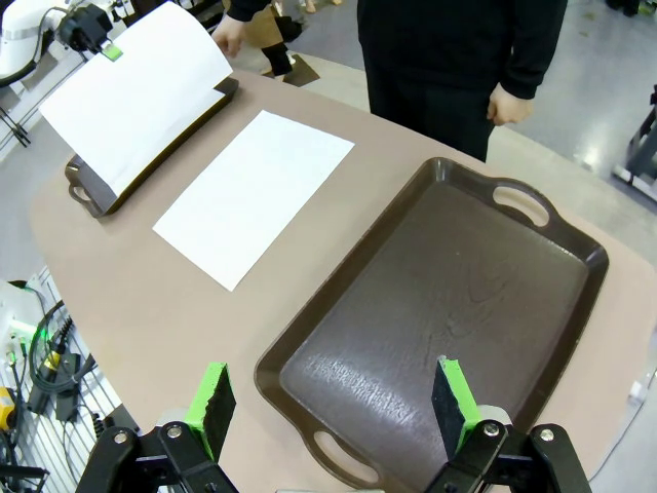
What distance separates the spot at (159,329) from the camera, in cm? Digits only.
54.9
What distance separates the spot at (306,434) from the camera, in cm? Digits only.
39.1
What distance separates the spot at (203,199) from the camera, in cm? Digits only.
63.4
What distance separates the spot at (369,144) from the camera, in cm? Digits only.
56.3
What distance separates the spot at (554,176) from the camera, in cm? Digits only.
138.4
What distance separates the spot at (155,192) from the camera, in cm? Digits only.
69.5
